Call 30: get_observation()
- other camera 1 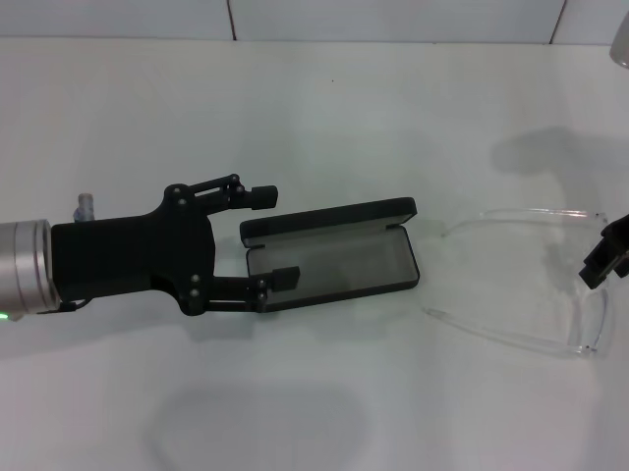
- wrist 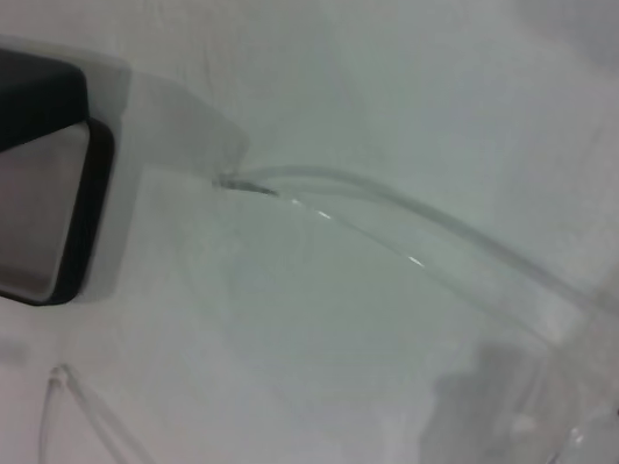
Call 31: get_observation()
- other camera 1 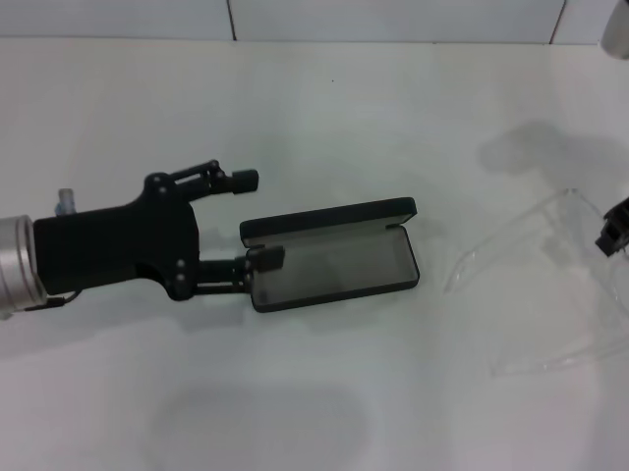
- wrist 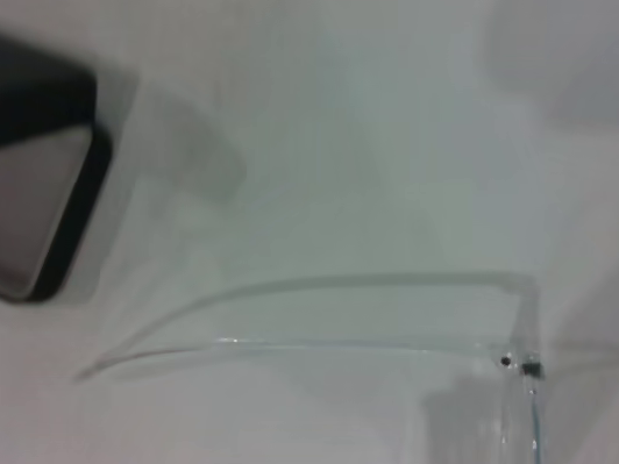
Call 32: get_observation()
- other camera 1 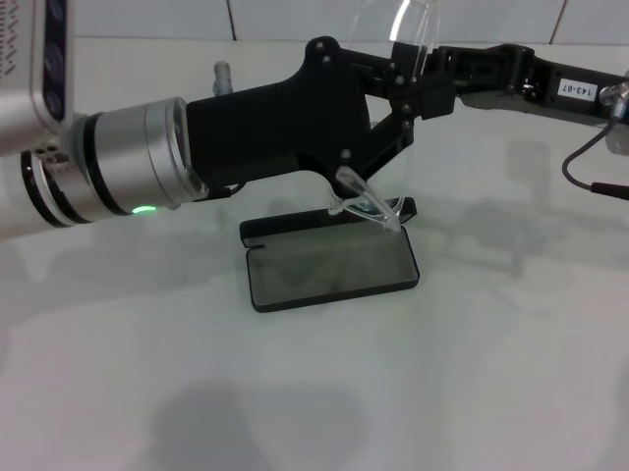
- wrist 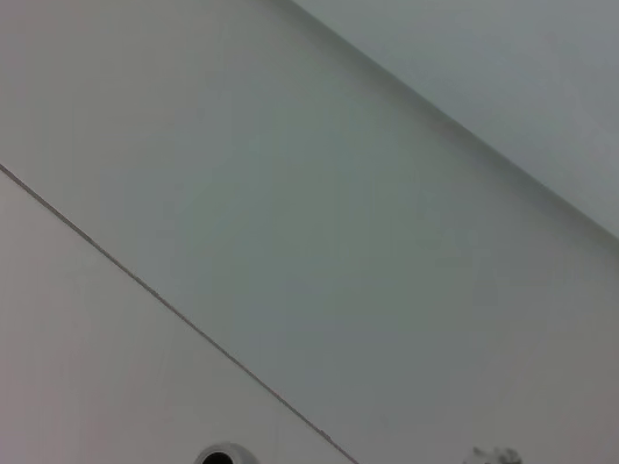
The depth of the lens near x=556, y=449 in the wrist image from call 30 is 0.207 m.
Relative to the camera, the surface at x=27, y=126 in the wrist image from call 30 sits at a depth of 0.213 m.
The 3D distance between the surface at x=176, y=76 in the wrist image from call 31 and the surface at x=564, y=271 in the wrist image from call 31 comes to 0.151 m.
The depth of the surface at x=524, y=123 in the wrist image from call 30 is 0.216 m.
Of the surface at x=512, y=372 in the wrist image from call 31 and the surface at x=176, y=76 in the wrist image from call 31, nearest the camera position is the surface at x=512, y=372 in the wrist image from call 31.
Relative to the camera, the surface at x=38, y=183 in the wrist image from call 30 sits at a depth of 0.254 m.
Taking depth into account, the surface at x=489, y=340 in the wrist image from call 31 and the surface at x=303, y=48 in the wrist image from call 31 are 0.119 m apart.
